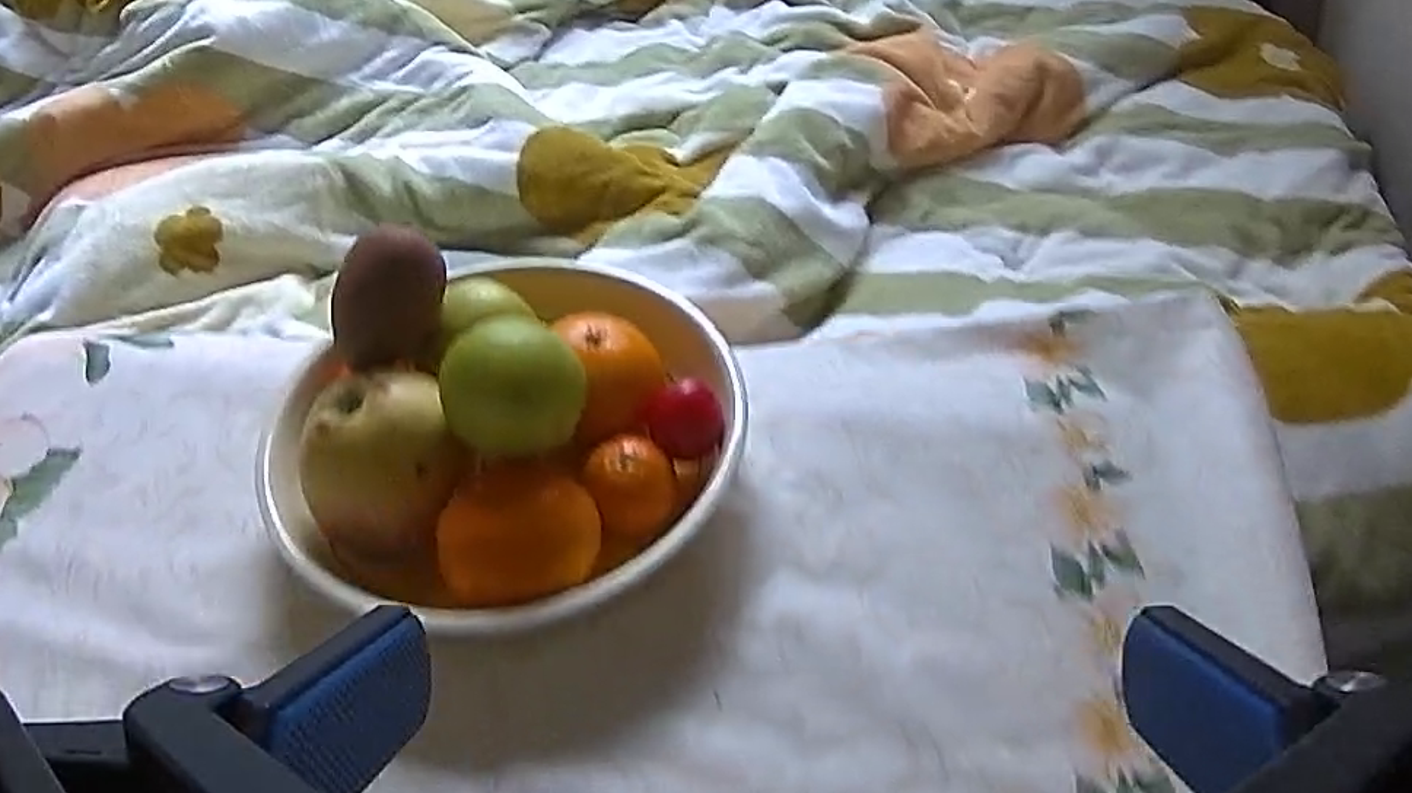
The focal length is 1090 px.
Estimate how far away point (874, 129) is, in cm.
87.8
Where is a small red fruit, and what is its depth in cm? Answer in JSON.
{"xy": [683, 414], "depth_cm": 40.3}
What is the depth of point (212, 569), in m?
0.392
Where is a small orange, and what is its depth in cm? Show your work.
Pixel: (619, 354)
Edge pixels: (601, 312), (627, 429)
Apparent span = sqrt((627 - 601)^2 + (429 - 312)^2) = 120 px
Real span: about 4.8 cm
Distance = focal length * real span / apparent span = 1090 * 4.8 / 120 = 43.6 cm
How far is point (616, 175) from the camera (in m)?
0.831
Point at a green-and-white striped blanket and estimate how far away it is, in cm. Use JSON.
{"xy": [140, 131], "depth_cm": 90.3}
